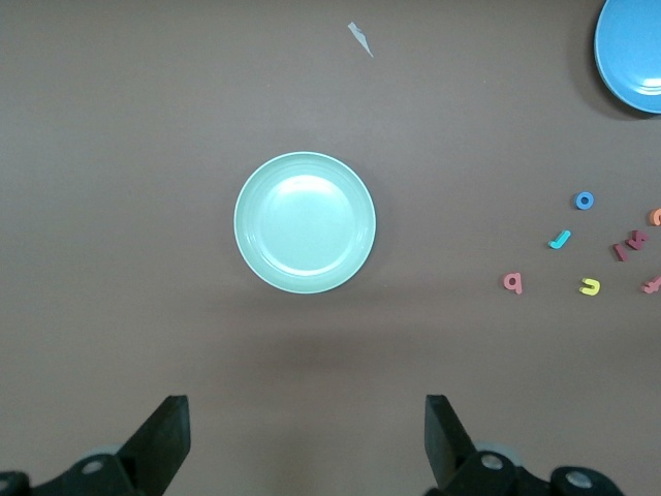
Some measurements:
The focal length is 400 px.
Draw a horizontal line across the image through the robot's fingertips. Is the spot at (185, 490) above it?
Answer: No
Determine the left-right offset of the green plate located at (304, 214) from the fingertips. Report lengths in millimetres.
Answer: Left by 33mm
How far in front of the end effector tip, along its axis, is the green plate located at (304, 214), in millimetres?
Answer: Approximately 422mm
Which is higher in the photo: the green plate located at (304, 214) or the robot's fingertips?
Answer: The green plate located at (304, 214)
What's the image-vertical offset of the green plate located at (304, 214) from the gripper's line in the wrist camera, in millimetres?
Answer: Up by 80mm
